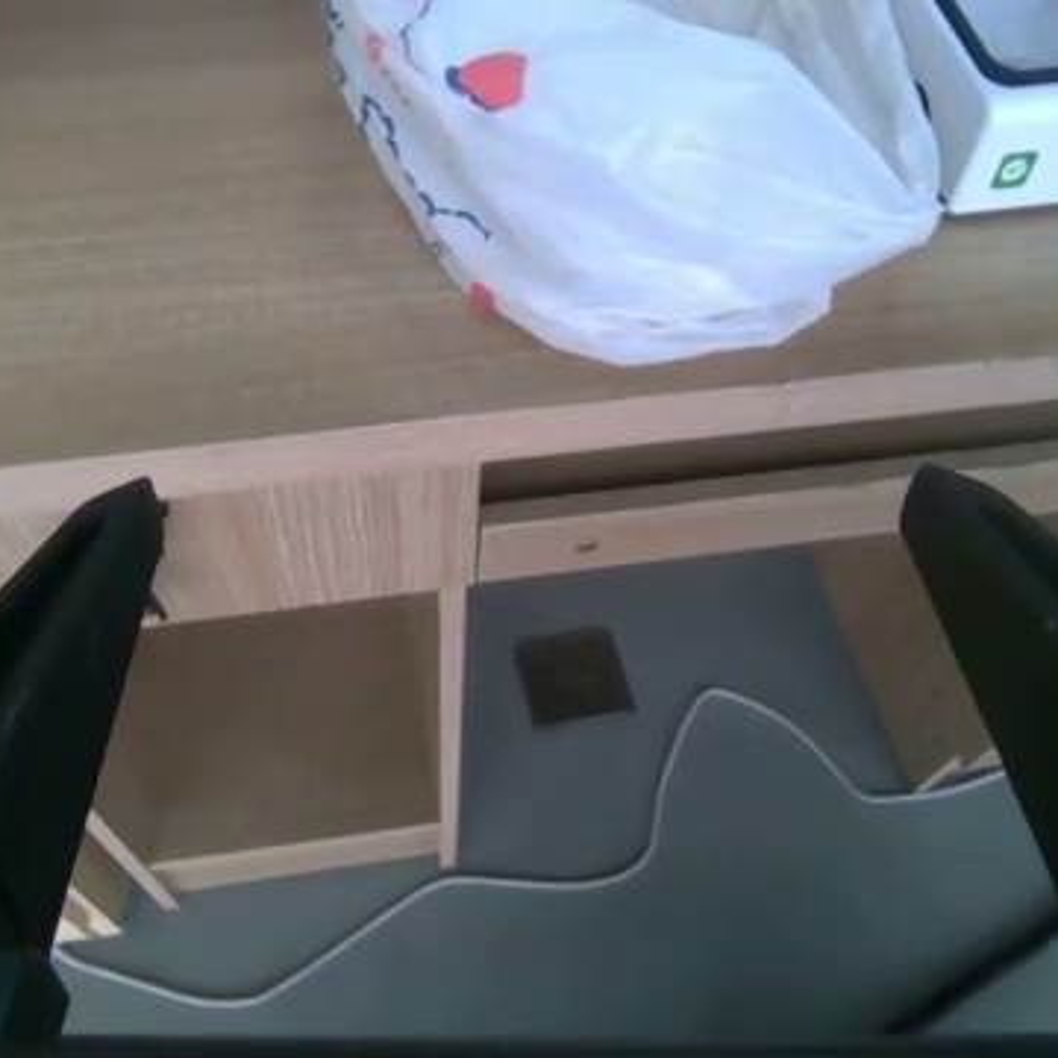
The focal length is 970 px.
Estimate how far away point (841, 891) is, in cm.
95.4
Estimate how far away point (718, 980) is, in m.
0.91
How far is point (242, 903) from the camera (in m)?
0.93
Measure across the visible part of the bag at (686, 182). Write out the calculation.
Physical span ~ 22.0 cm
Opposite edges: (395, 182), (936, 182)
Span in the image = 936 - 395 = 541 px
